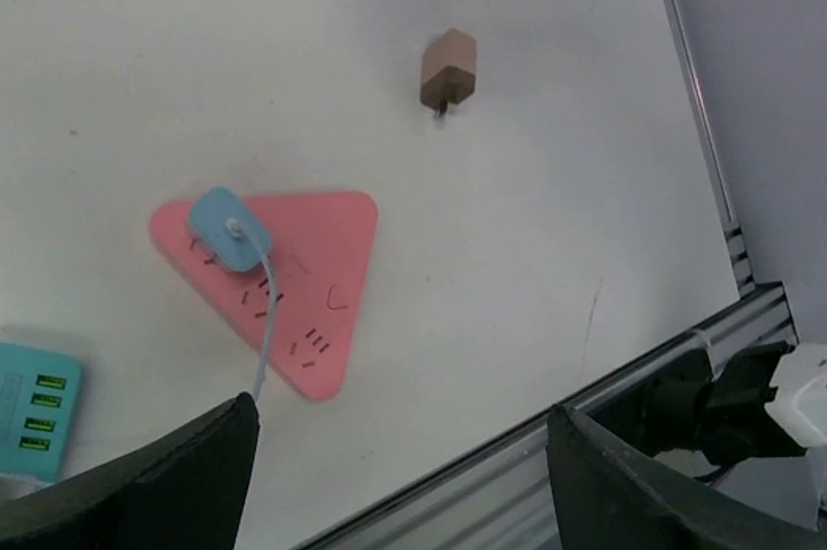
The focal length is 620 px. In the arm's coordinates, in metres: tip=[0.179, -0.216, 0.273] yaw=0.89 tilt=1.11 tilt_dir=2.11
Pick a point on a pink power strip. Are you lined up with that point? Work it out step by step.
Pink power strip: at (321, 231)
Where the gripper would land if lowered straight down: (170, 414)
Offset right in the picture ≈ 0.072 m
Offset up in the picture ≈ 0.113 m
Picture right, in the arm's axes = (cos(yaw), sin(yaw)) = (cos(0.89), sin(0.89)) = (0.629, 0.777)
Picture up, in the arm's axes = (-sin(yaw), cos(yaw)) = (-0.777, 0.629)
Move = offset right × picture right + offset up × picture up = 0.072 × (0.629, 0.777) + 0.113 × (-0.777, 0.629) = (-0.043, 0.127) m
Target = tip + move = (0.179, -0.216) + (-0.043, 0.127) = (0.136, -0.089) m
Length of the move = √((-0.043)² + 0.127²) = 0.134 m
Lined up (within 0.02 m)? 0.134 ≥ 0.02, so no
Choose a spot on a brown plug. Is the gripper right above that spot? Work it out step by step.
Brown plug: at (447, 63)
Where the gripper would land if lowered straight down: (170, 414)
Offset right in the picture ≈ 0.165 m
Offset up in the picture ≈ 0.254 m
Picture right, in the arm's axes = (cos(yaw), sin(yaw)) = (cos(0.89), sin(0.89)) = (0.629, 0.777)
Picture up, in the arm's axes = (-sin(yaw), cos(yaw)) = (-0.777, 0.629)
Move = offset right × picture right + offset up × picture up = 0.165 × (0.629, 0.777) + 0.254 × (-0.777, 0.629) = (-0.094, 0.288) m
Target = tip + move = (0.179, -0.216) + (-0.094, 0.288) = (0.085, 0.072) m
Length of the move = √((-0.094)² + 0.288²) = 0.303 m
Lined up (within 0.02 m)? 0.303 ≥ 0.02, so no
